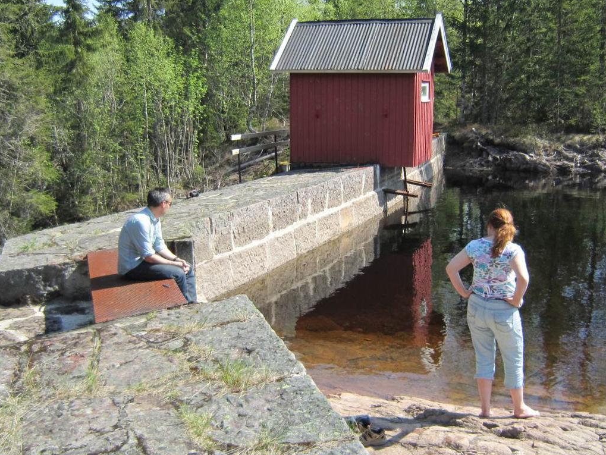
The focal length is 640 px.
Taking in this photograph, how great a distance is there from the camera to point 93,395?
361 cm

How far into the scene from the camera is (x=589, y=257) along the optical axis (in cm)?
1135

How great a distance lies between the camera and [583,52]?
27.9 meters

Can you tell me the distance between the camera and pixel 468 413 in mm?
5103

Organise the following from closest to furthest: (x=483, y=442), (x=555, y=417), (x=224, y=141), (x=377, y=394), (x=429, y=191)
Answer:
(x=483, y=442) < (x=555, y=417) < (x=377, y=394) < (x=429, y=191) < (x=224, y=141)

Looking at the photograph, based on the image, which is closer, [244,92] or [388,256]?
[388,256]

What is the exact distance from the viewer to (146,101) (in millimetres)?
30931

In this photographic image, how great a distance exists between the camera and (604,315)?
844 centimetres

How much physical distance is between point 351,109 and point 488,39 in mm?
16711

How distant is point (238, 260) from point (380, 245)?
13.9ft

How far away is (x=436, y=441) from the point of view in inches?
168

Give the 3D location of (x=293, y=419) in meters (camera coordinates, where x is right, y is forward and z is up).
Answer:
(-0.05, 3.34, -1.00)

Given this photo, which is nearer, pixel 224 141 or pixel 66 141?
pixel 66 141

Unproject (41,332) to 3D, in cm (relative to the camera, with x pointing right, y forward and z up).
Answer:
(-230, 563, -92)

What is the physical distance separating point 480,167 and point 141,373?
76.3 ft

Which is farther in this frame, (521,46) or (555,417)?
(521,46)

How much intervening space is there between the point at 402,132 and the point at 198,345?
442 inches

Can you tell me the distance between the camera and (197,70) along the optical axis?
34712 mm

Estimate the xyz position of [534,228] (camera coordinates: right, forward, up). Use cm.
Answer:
(501, 1387, -3)

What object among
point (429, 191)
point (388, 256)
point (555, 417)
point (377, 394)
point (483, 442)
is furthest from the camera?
point (429, 191)

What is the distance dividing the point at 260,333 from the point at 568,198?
15.8 meters

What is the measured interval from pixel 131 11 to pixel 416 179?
77.4 feet

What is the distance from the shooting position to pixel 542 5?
28.6 meters
